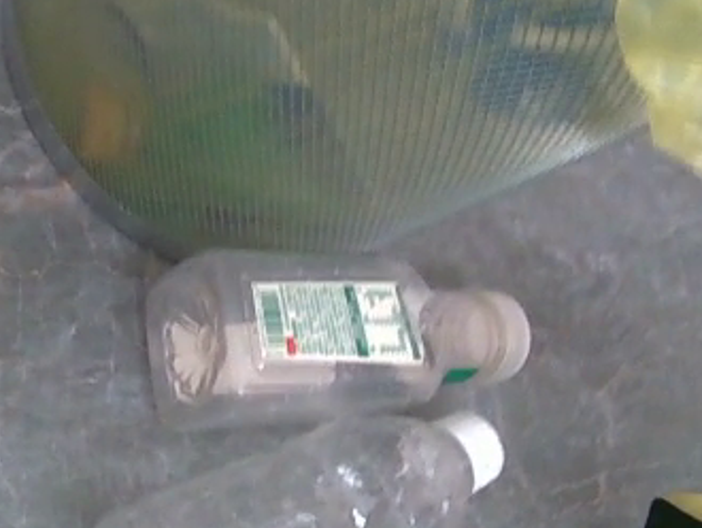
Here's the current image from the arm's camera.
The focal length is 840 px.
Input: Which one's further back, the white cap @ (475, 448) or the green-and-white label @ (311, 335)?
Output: the white cap
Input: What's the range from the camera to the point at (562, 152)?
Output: 26.2 cm
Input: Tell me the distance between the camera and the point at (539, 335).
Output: 45.2 cm
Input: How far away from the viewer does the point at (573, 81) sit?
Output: 21.5 cm
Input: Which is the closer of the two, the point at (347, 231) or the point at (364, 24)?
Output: the point at (364, 24)
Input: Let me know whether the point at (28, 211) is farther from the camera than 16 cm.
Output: yes
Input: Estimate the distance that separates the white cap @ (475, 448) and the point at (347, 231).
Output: 9.9 cm
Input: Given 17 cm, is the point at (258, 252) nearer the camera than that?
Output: no
